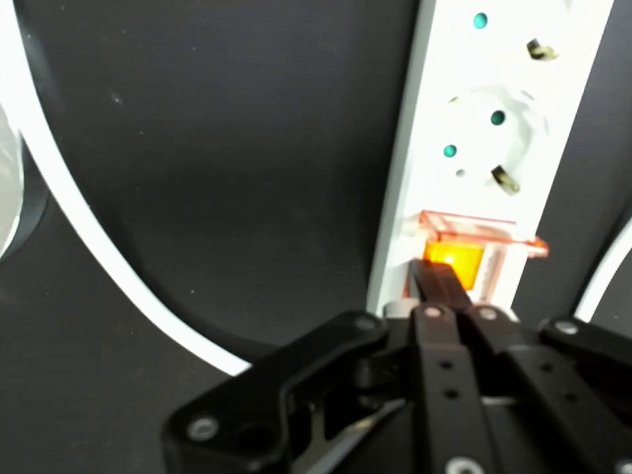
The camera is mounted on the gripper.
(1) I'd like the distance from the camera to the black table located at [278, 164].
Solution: Around 196 mm.
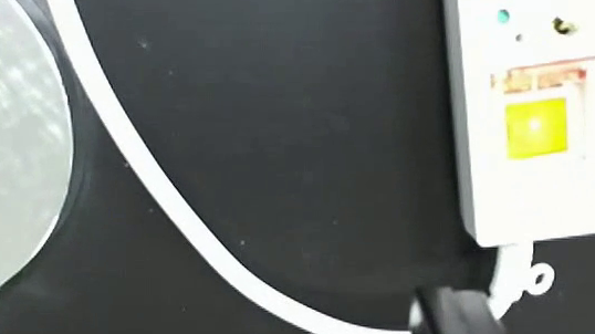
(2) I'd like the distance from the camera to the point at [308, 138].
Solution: Around 321 mm.
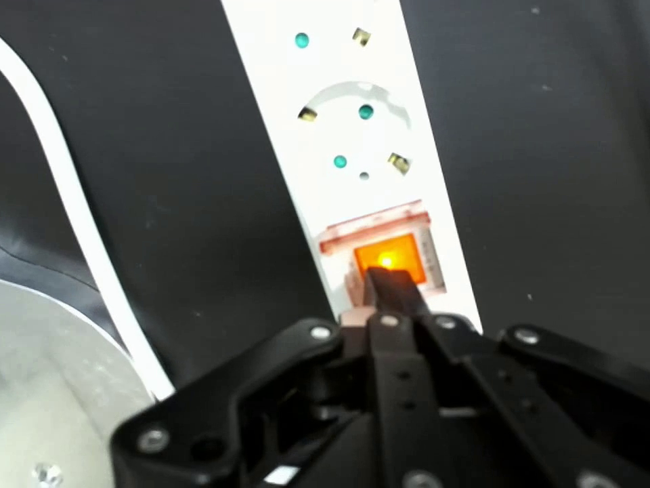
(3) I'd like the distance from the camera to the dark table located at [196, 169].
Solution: Around 203 mm.
